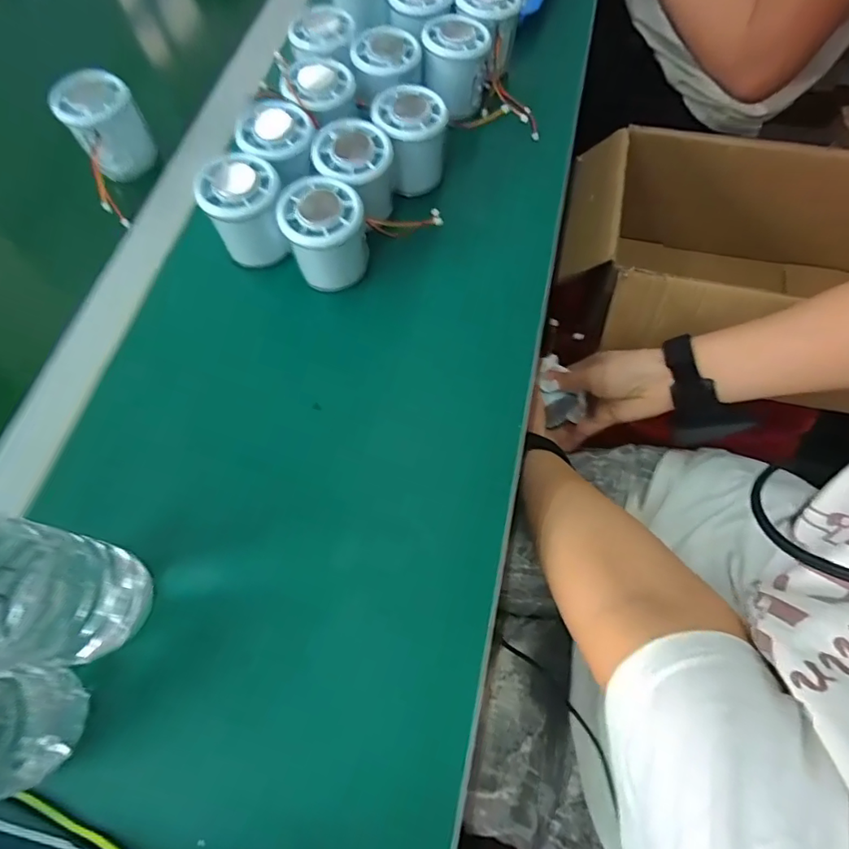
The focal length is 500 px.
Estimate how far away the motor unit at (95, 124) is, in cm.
41.7
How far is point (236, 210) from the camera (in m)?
0.341
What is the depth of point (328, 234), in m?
0.328
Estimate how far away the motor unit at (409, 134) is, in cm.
40.0
